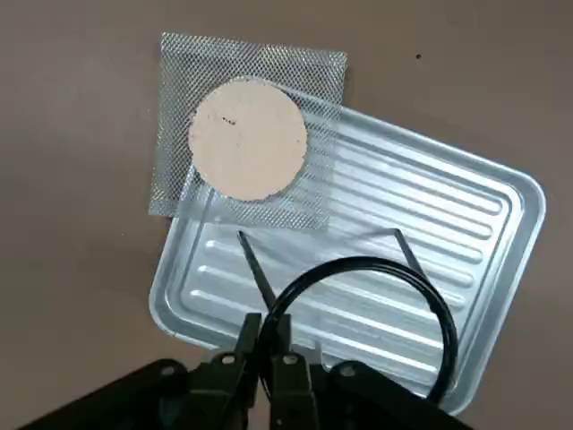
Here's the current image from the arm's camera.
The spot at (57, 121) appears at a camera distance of 25.5 centimetres.
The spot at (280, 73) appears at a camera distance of 24.7 centimetres.
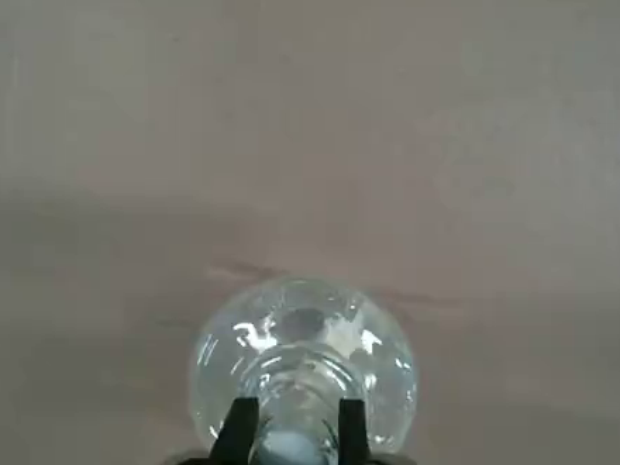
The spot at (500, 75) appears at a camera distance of 22.6 centimetres.
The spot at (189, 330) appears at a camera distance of 24.0 centimetres.
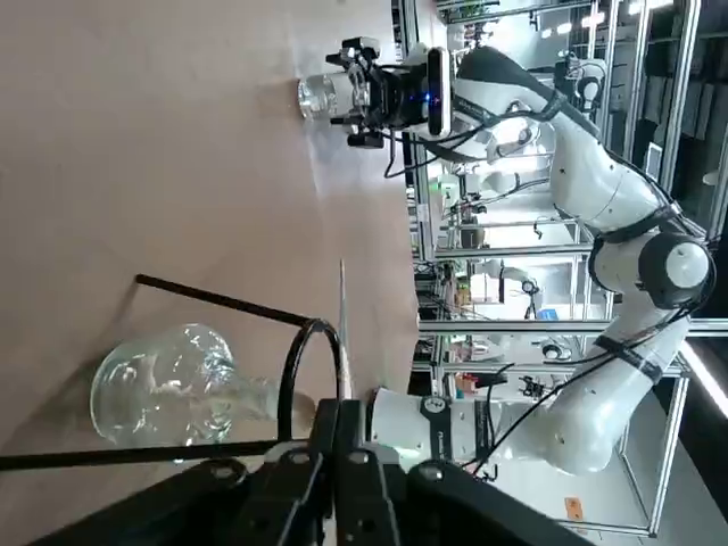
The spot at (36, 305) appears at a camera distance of 20.4 centimetres.
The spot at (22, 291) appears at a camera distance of 19.7 centimetres.
